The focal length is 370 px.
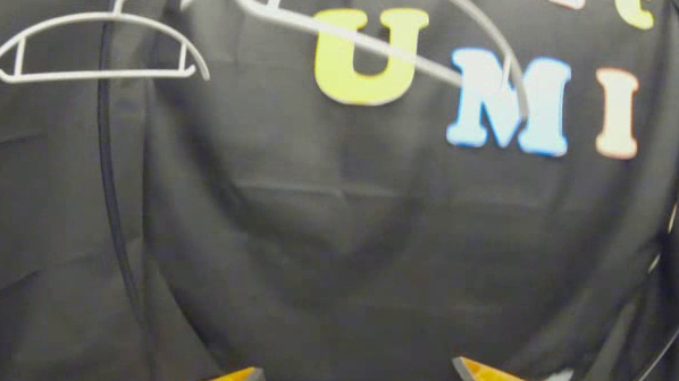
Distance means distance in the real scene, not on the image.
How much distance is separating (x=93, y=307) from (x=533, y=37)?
1553mm

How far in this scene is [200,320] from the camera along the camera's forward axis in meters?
1.151

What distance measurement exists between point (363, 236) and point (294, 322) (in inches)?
16.41

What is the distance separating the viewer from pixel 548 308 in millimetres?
1064

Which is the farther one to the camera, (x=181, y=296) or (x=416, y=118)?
(x=181, y=296)

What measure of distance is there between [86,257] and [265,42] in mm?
846

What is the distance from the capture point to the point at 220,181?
39.46 inches

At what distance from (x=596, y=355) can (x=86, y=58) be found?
7.127 feet

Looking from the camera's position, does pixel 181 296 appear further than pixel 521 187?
Yes

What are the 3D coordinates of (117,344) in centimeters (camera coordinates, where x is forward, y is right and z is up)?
(86.7, -68.9, -53.2)

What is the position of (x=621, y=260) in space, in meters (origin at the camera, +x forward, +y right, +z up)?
(0.966, 0.986, -0.280)

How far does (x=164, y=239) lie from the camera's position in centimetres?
105.8

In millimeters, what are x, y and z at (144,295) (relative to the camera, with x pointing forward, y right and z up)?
(1009, -635, -383)

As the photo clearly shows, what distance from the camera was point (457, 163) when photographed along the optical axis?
3.163ft

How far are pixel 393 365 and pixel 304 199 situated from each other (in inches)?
29.58

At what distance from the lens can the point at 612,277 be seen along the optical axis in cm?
99.6

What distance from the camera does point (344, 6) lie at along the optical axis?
0.919 metres

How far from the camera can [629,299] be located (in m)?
1.024

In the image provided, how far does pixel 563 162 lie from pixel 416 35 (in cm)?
61.1

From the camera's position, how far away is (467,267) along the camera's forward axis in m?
1.016
